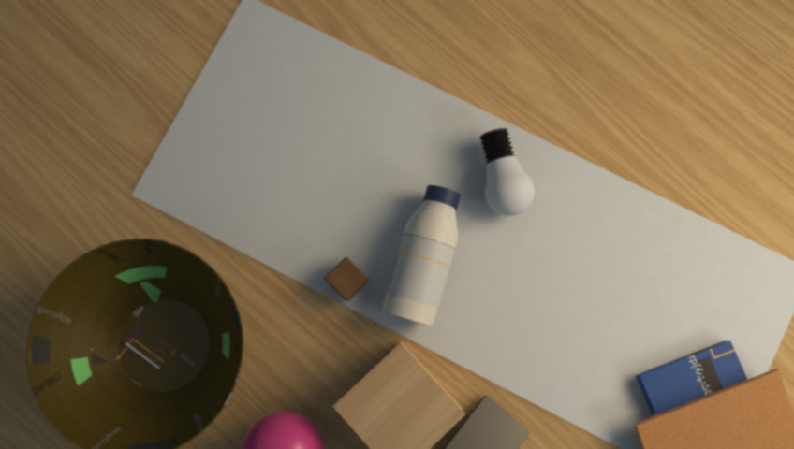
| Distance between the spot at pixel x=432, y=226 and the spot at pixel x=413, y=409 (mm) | 146 |
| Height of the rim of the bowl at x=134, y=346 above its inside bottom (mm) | 68 |
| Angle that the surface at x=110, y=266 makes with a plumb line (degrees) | 31 |
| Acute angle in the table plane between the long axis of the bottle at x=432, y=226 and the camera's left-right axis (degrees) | 74 |
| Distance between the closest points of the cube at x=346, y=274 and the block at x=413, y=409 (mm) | 57 |
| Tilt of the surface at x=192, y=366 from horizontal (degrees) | 0 |
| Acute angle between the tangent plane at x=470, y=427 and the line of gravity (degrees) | 71 |
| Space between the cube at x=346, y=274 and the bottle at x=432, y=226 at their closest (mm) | 18 |
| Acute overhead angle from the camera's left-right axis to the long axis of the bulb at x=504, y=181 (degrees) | 76 |
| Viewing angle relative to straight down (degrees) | 8 |
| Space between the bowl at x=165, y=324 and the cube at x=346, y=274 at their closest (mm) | 78 |
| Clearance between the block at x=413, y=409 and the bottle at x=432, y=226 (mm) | 20 |
